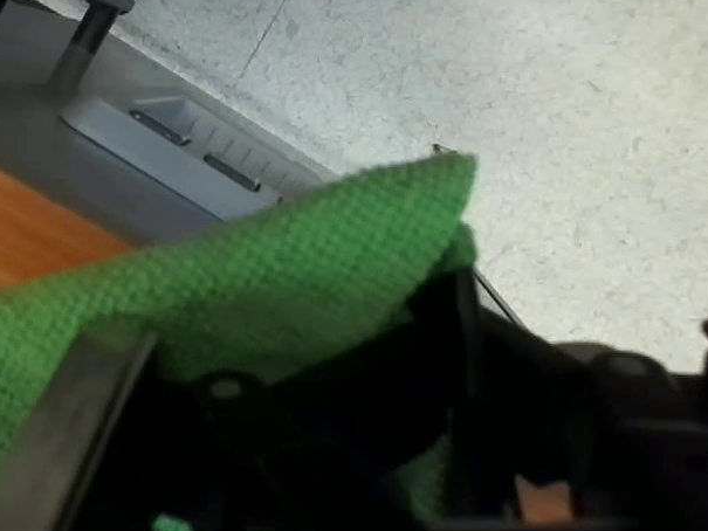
Identify the one closer to the camera: the surface at column 16, row 271 or the surface at column 196, row 75.
surface at column 16, row 271
Identify the one closer to the camera: the surface at column 60, row 408 or the surface at column 632, row 248.
surface at column 60, row 408
does the surface at column 337, row 74 exceed 40 cm in distance from the camera
Reply YES or NO.
YES
